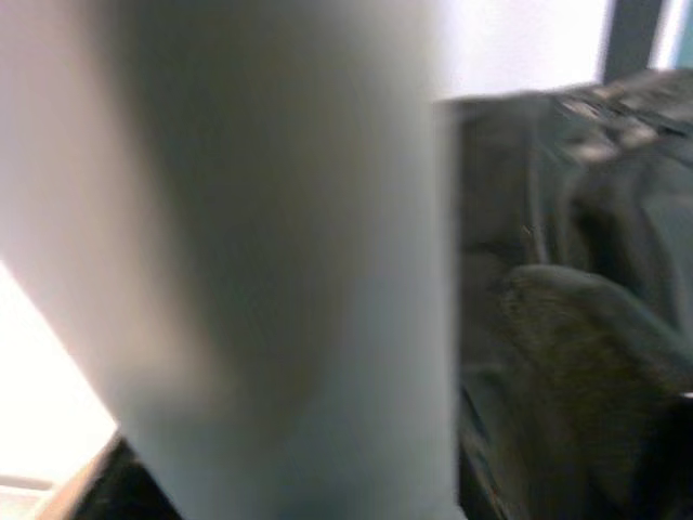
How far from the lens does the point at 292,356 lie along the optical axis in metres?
0.087

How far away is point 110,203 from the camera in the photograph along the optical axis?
0.081 meters

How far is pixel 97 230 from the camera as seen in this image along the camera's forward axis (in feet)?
0.281

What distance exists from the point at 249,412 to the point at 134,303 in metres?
0.036

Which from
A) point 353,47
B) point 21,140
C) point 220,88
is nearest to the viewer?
point 220,88

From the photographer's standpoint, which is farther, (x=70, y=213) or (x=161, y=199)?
(x=70, y=213)

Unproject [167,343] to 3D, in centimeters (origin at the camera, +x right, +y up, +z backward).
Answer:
(-3.6, -1.8, -8.8)

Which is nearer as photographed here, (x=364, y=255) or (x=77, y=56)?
(x=364, y=255)

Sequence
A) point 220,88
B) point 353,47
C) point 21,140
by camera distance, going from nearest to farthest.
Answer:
point 220,88, point 353,47, point 21,140

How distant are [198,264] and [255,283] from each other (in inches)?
0.43

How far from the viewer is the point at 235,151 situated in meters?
0.044

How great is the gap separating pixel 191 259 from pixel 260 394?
30 millimetres

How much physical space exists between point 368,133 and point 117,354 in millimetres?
49

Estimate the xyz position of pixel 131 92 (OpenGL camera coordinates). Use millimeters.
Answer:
(-37, 28, -75)

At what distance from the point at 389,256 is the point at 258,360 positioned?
1.59 inches

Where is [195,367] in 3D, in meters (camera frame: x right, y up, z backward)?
(-0.030, -0.023, -0.088)

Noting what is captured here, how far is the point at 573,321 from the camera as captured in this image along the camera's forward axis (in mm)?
69

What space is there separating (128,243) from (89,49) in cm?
3.4

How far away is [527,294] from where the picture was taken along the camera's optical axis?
8.6 centimetres

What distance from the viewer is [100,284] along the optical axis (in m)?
0.062

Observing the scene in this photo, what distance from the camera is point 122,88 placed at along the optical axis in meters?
0.075

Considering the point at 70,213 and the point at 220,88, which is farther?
the point at 70,213

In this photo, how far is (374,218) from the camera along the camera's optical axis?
0.200ft
